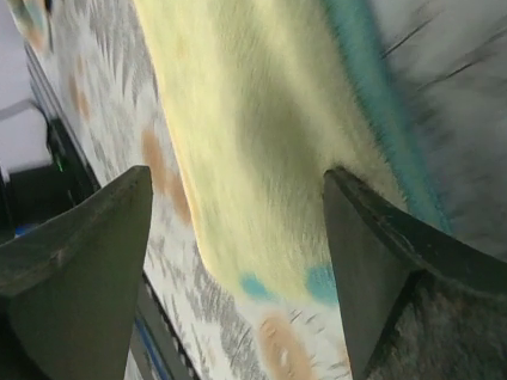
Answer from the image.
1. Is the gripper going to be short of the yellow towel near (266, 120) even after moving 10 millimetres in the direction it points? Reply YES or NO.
YES.
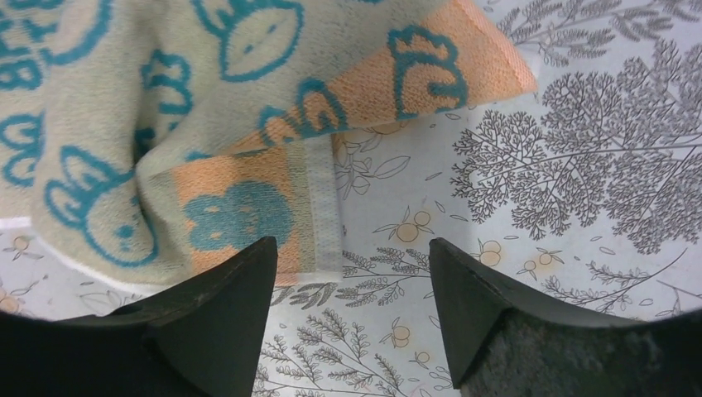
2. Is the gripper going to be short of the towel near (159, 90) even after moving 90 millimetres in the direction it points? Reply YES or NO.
NO.
